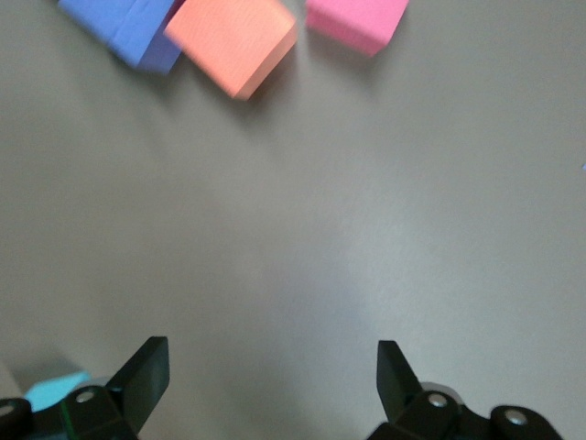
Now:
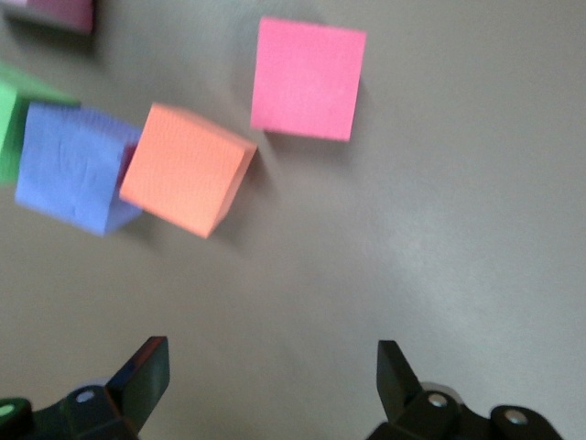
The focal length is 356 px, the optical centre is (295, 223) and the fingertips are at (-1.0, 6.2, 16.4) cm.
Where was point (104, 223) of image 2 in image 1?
[142, 53]
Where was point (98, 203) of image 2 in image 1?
[142, 30]
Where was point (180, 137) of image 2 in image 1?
out of view
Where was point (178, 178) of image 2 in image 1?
[226, 28]
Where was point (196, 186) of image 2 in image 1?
[241, 41]
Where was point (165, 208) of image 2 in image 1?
[205, 54]
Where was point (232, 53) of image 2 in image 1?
out of view
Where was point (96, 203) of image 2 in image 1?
[141, 30]
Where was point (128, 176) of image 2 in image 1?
[179, 13]
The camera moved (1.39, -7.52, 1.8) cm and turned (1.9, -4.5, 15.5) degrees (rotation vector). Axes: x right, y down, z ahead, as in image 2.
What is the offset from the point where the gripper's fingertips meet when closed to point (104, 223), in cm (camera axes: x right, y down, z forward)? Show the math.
In image 1: (142, 53)
Lens distortion: small
Without the rotation = (142, 53) rotated by (-1.9, 4.5, -15.5) degrees = (140, 114)
Disparity in y = 114 - 223 = -109 px
Pixels from centre = 114 - 223 = -109 px
Depth = (focal length * move down - pixels from centre * move ahead) / disparity = (356 * (-7.52) - (-109) * 1.8) / (-109) = (-2677.12 - (-196.2)) / (-109) = -2480.92 / (-109) = 22.8 cm
Right of the camera = (x - centre x) * depth / focal length = (104 - 295) * 22.8 / 356 = -12.2 cm
Down from the camera = (y - centre y) * depth / focal length = (223 - 223) * 22.8 / 356 = 0.0 cm
Offset = (right, down, depth) - fingertips = (-12.2, 0.0, 22.8) - (-1.0, 6.2, 16.4) = (-11.2, -6.2, 6.4) cm
If I closed now, would that point be between the fingertips? no
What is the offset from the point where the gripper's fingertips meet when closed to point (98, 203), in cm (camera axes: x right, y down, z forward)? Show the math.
In image 1: (142, 30)
Lens distortion: small
Without the rotation = (142, 30) rotated by (-1.9, 4.5, -15.5) degrees = (134, 93)
Disparity in y = 93 - 203 = -110 px
Pixels from centre = 93 - 223 = -130 px
Depth = (focal length * move down - pixels from centre * move ahead) / disparity = (356 * (-7.52) - (-130) * 1.8) / (-110) = (-2677.12 - (-234)) / (-110) = -2443.12 / (-110) = 22.2 cm
Right of the camera: about -12.4 cm
Down from the camera: about -1.3 cm
Offset = (right, down, depth) - fingertips = (-12.4, -1.3, 22.2) - (-1.0, 6.2, 16.4) = (-11.4, -7.5, 5.8) cm
If I closed now, would that point be between the fingertips? no
